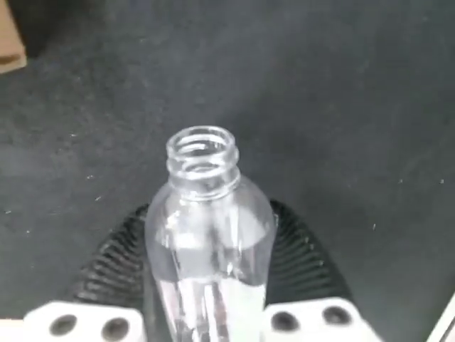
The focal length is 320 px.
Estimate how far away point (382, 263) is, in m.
0.169
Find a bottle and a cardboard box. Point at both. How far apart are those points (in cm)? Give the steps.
Bottle: pixel (210, 227), depth ≈ 10.7 cm
Cardboard box: pixel (13, 58), depth ≈ 12.2 cm
Gap across the image ≈ 9.7 cm
Depth gap = 12.2 − 10.7 = 1.5 cm
Straight-line distance = √(gap across the image² + depth gap²) = √(9.7² + 1.5²) = 9.8 cm
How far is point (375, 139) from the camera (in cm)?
13.8
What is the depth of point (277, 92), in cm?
13.1
